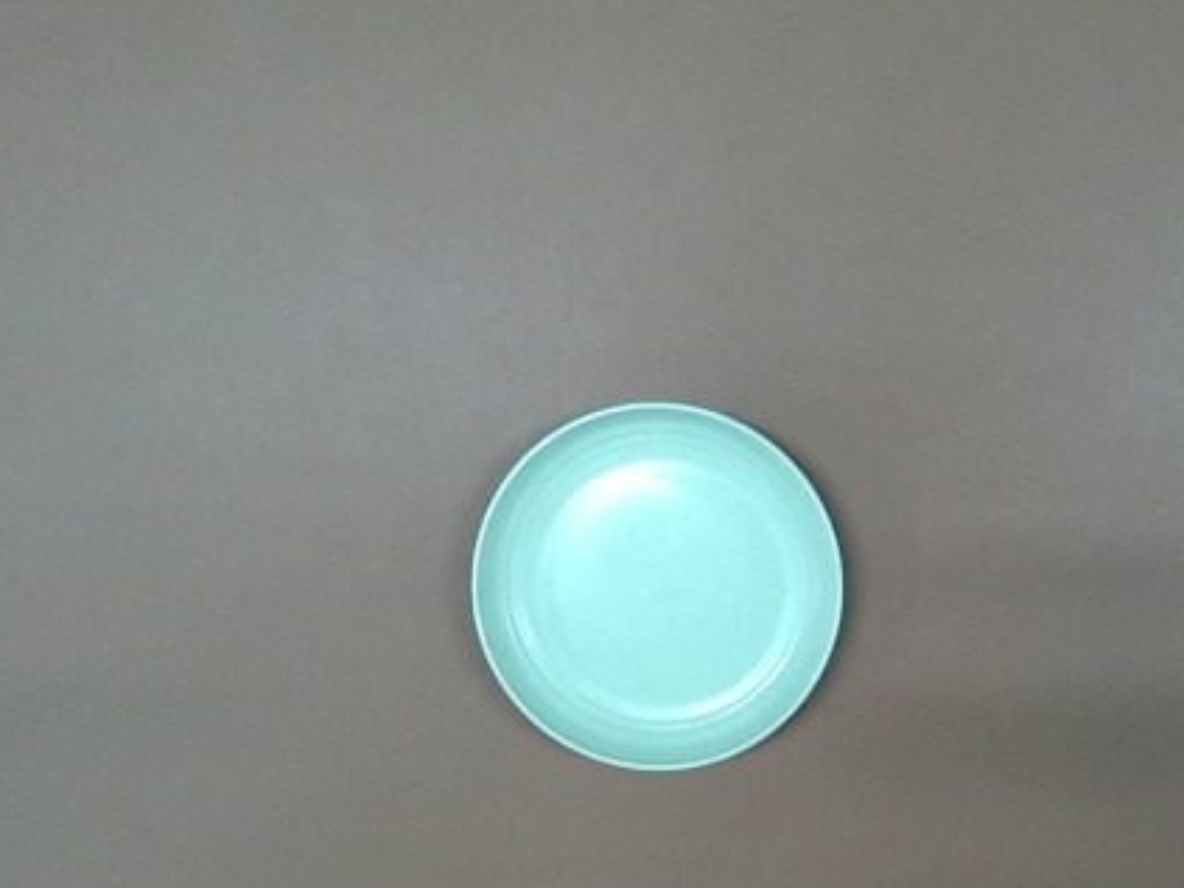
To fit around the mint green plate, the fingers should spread twenty centimetres.
